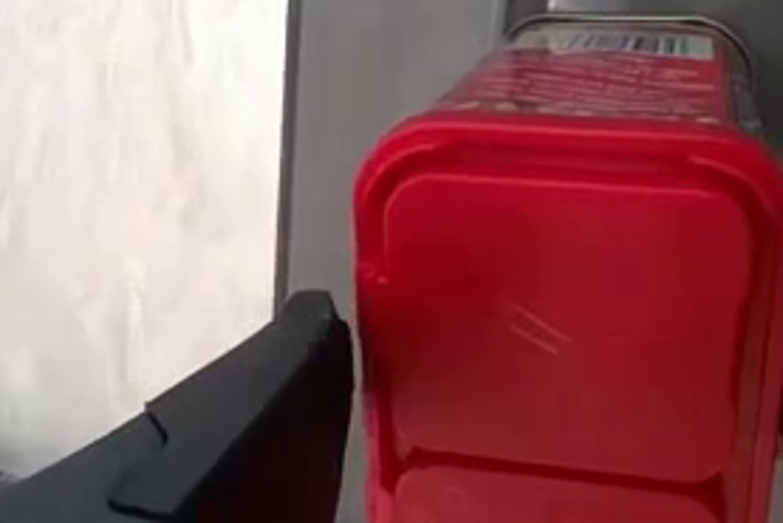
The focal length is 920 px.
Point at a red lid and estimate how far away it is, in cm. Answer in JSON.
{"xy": [583, 241], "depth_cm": 9.0}
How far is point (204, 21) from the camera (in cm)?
18.7
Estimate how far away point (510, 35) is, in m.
0.162
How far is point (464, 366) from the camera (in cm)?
9.7
